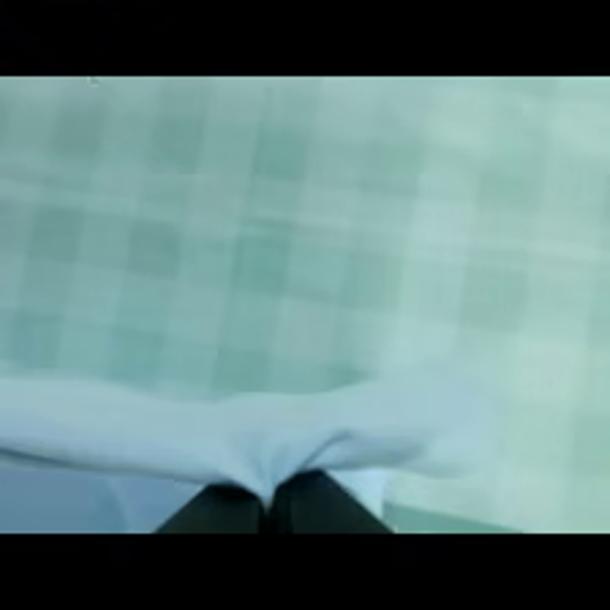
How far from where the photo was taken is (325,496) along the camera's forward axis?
0.15 meters

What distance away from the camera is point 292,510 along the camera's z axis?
155 mm

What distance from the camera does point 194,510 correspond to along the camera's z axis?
0.467 feet

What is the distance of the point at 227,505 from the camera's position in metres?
0.14

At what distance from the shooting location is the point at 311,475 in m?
0.17
